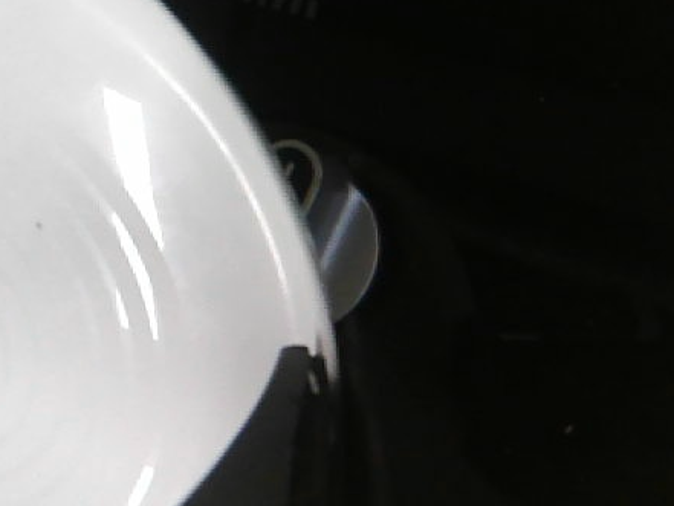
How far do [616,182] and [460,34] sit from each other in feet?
0.174

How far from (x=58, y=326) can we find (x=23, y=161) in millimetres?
30

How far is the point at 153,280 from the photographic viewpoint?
0.129 metres

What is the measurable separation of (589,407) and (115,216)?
0.374 feet

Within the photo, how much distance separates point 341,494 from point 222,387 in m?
0.047

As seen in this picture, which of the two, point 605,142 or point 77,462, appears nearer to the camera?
point 77,462

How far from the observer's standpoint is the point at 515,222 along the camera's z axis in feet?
0.601

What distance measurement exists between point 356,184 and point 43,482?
89mm

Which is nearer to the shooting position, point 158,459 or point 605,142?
point 158,459

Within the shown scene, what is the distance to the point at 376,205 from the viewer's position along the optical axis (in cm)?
19.3

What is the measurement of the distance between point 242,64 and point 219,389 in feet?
0.349

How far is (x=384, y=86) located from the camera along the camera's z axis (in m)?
0.194

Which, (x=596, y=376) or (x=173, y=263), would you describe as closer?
(x=173, y=263)

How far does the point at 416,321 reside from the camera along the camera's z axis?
7.43 inches

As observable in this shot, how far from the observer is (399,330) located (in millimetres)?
190

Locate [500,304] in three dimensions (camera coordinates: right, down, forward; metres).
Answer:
(0.039, 0.012, 0.183)

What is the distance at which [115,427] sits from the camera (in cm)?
13.5

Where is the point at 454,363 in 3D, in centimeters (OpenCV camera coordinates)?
(2.8, 2.6, 18.5)

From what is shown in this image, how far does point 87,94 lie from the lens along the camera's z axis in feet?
0.413

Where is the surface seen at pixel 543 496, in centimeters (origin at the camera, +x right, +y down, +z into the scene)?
(4.7, 5.5, 17.8)

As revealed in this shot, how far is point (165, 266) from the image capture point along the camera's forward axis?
12.8 cm
